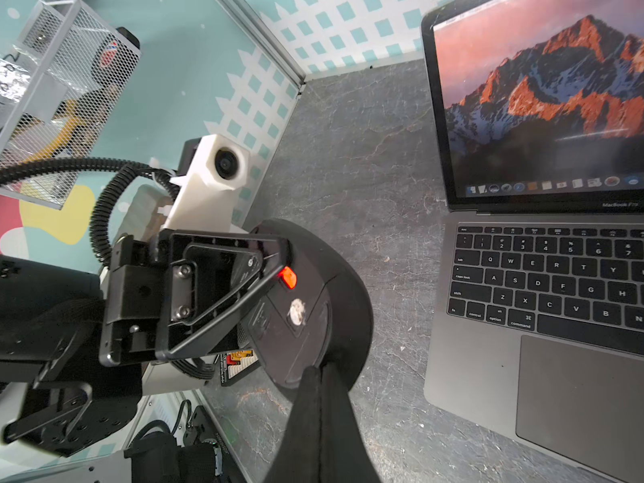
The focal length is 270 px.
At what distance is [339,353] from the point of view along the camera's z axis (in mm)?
101

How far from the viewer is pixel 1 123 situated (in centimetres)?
36.1

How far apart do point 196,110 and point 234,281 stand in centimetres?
58.1

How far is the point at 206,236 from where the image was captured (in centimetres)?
15.6

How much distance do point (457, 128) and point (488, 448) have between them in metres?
0.306

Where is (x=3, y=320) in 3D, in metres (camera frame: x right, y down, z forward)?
(-0.180, 0.041, 0.152)

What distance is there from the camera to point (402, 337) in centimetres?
35.1

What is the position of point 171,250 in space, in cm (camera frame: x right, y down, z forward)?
(-8.8, 0.5, 15.8)

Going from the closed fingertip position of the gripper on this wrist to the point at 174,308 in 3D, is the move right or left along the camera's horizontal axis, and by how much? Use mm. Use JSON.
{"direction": "left", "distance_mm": 80}

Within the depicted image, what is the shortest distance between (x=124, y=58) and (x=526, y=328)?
0.614 m

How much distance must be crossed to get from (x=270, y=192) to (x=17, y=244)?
451 mm

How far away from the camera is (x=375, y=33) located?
1.708 feet

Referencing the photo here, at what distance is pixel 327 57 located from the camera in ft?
2.099

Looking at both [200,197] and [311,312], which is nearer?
[311,312]

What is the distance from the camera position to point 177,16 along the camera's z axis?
1.750 feet

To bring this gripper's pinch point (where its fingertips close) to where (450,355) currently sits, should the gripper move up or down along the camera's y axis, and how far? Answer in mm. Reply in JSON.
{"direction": "down", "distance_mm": 72}

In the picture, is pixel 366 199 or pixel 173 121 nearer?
pixel 366 199

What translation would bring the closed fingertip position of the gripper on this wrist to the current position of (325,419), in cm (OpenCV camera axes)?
(0.1, -0.4, -2.4)

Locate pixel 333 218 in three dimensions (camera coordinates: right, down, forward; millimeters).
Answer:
(20, -40, 486)

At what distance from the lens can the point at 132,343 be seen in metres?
0.145

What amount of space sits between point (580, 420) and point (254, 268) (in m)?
0.306

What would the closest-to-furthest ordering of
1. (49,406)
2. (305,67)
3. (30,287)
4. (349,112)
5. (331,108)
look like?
(30,287) < (49,406) < (349,112) < (331,108) < (305,67)

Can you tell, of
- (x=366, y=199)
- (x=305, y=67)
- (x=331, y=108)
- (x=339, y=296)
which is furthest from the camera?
(x=305, y=67)

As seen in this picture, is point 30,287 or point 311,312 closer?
point 311,312

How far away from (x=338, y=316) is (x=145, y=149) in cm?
61.9

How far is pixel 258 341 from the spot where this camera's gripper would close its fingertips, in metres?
0.045

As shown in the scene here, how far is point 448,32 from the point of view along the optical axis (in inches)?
9.86
